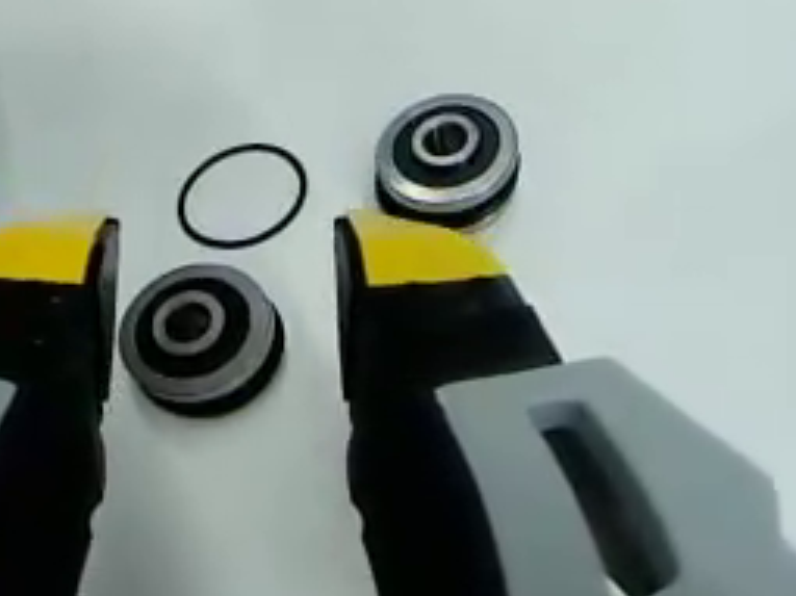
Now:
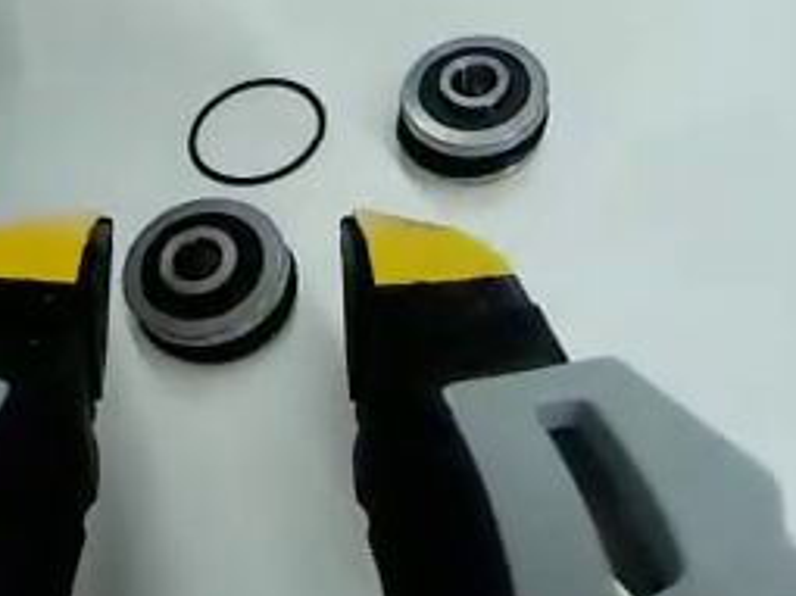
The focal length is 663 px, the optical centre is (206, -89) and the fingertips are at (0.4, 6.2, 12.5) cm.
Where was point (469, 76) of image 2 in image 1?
[441, 134]
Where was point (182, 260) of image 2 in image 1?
[173, 323]
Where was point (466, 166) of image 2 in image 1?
[441, 219]
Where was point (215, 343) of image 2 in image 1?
[207, 399]
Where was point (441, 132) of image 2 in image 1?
[416, 191]
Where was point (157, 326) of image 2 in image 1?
[153, 384]
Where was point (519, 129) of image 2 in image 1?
[491, 182]
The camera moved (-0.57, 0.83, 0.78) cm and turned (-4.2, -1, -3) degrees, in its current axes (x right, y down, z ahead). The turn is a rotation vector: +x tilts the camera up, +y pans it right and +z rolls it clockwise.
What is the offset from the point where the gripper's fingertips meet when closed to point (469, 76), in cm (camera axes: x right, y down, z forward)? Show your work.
Same point in image 1: (441, 134)
Lens distortion: too large to triangulate
Depth by eye ≈ 17.2 cm
Right of the camera ≈ 7.4 cm
Down from the camera ≈ 4.6 cm
From the fingertips = (right, down, depth) - fingertips = (7.4, 4.6, 17.2) - (0.4, 6.2, 12.5) = (7.0, -1.6, 4.7) cm
If I closed now, would that point be between the fingertips? no
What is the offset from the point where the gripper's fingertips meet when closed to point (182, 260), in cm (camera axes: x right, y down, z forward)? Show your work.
Same point in image 1: (173, 323)
Lens distortion: too large to triangulate
Depth by eye ≈ 14.8 cm
Right of the camera ≈ -0.6 cm
Down from the camera ≈ 8.7 cm
From the fingertips = (right, down, depth) - fingertips = (-0.6, 8.7, 14.8) - (0.4, 6.2, 12.5) = (-1.0, 2.5, 2.3) cm
If I closed now, would that point be between the fingertips? no
